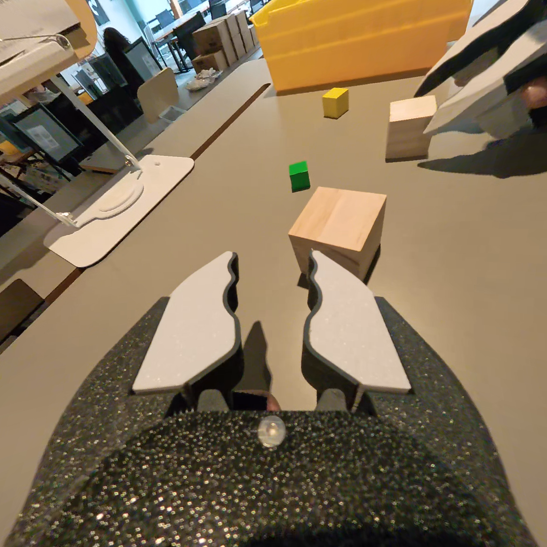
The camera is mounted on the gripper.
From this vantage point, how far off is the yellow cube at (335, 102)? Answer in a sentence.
The yellow cube at (335, 102) is at a depth of 0.311 m.

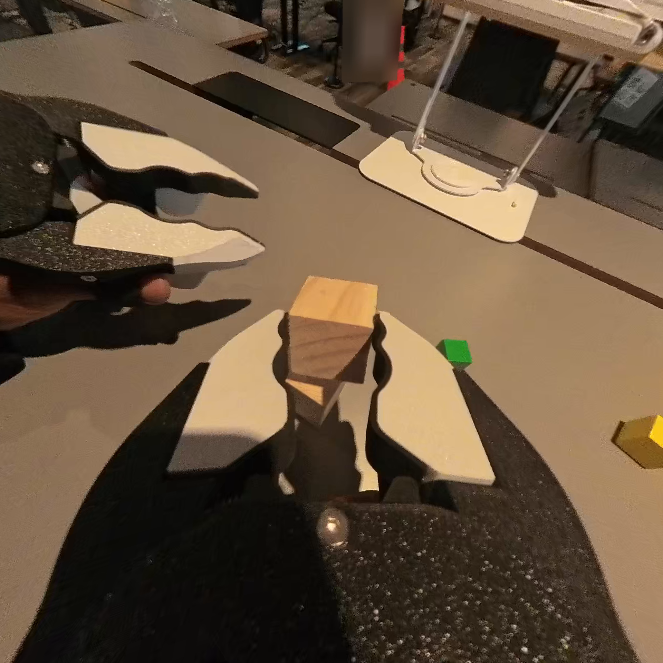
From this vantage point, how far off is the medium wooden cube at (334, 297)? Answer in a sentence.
The medium wooden cube at (334, 297) is at a depth of 0.136 m.

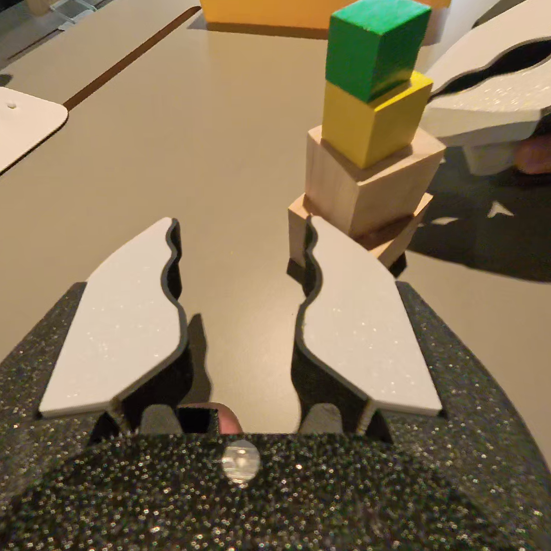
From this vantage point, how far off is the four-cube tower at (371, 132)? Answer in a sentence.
The four-cube tower at (371, 132) is at a depth of 0.105 m.

